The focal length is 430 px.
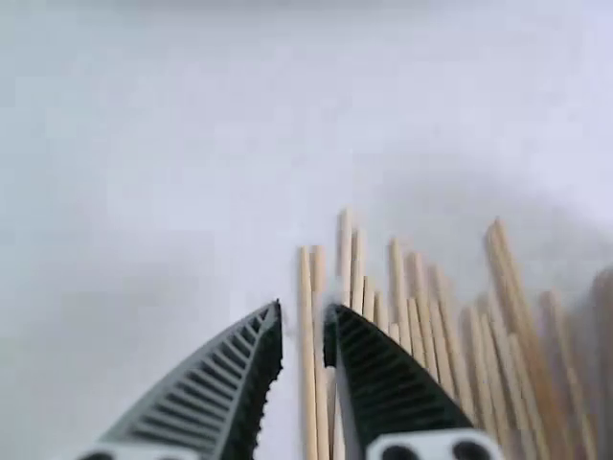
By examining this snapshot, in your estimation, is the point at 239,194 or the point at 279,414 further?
the point at 239,194

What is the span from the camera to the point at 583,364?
0.736 ft

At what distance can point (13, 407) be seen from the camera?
23.9cm

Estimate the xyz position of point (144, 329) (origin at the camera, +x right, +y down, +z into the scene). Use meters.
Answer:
(-0.094, 0.057, 0.251)

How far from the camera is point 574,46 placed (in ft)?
1.03

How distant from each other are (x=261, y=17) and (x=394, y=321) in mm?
262

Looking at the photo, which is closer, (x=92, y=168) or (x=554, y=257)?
(x=554, y=257)

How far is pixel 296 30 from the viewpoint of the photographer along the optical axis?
342mm

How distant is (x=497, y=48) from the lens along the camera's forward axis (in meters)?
0.32

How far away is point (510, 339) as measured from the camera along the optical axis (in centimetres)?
23.0

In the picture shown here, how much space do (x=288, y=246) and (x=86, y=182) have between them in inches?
5.88

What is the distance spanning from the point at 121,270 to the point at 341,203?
5.62 inches

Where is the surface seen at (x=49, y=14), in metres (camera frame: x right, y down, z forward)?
(-0.225, -0.188, 0.376)

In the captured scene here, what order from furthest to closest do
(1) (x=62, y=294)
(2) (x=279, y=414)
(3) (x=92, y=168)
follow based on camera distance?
(3) (x=92, y=168) → (1) (x=62, y=294) → (2) (x=279, y=414)

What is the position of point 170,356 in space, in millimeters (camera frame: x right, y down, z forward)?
(-77, 70, 243)

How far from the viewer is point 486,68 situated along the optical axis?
311 millimetres

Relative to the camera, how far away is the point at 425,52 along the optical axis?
322 mm

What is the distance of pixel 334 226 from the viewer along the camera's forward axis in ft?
0.88

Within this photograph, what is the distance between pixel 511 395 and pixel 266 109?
235 mm

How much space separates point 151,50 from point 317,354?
0.27m

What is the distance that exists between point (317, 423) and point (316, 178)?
5.76 inches

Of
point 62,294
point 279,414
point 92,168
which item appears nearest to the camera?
point 279,414
